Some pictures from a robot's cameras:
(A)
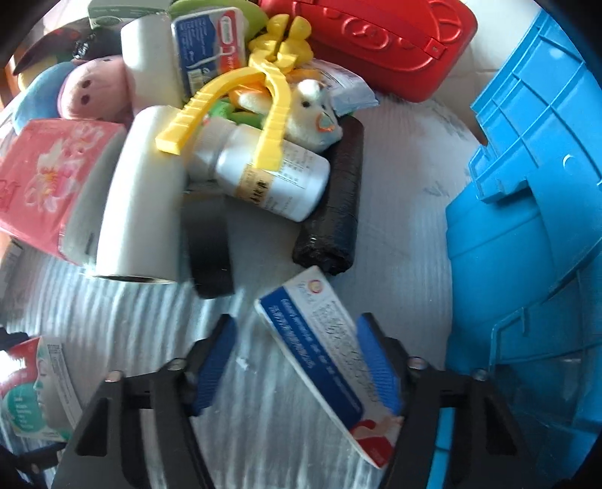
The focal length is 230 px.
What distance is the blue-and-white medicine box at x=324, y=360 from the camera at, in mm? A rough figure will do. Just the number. 113
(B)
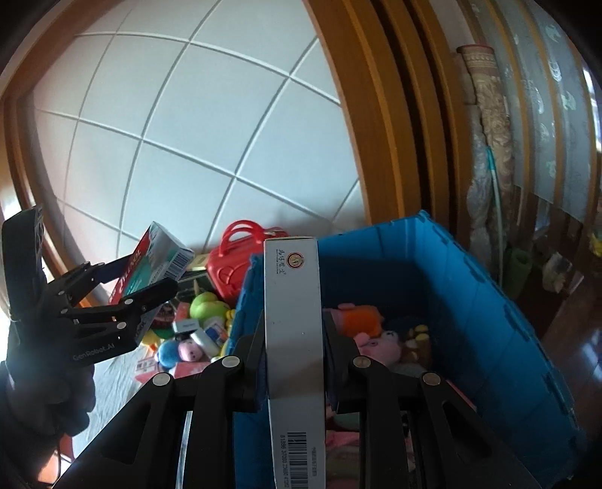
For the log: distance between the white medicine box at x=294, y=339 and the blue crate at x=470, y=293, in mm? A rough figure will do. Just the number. 344
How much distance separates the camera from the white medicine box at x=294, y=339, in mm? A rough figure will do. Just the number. 98
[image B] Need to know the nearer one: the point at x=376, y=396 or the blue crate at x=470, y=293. point at x=376, y=396
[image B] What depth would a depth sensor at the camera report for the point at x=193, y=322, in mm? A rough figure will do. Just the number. 650
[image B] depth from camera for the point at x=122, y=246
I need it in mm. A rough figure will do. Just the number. 871
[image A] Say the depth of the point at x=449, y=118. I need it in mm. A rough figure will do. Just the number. 350
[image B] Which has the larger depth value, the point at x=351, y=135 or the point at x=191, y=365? point at x=351, y=135
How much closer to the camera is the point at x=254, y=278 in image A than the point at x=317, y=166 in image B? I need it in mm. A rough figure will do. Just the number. 680
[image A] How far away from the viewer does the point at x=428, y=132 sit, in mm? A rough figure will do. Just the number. 275
